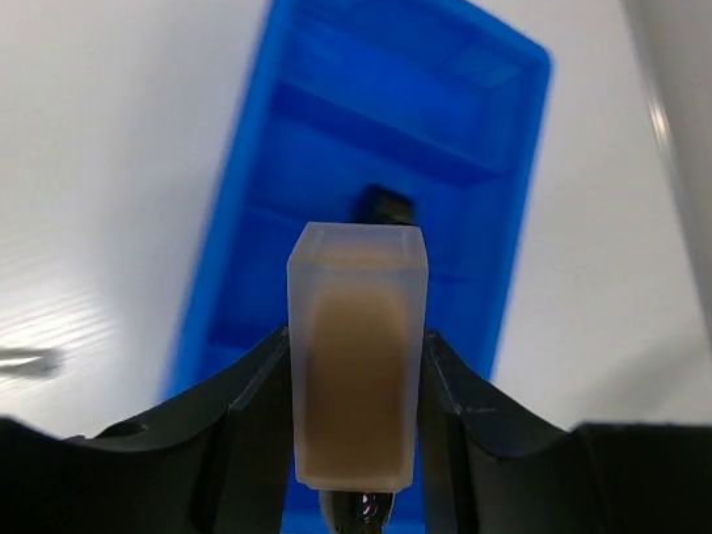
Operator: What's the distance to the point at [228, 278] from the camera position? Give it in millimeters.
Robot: 350 millimeters
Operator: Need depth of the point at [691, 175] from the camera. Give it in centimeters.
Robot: 57.5 centimeters
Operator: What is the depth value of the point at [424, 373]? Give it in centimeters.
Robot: 11.2 centimeters
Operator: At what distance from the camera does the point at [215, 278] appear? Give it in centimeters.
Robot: 26.8 centimeters
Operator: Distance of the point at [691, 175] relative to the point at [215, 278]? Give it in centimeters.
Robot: 56.3 centimeters
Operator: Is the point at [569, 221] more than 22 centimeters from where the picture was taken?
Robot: yep
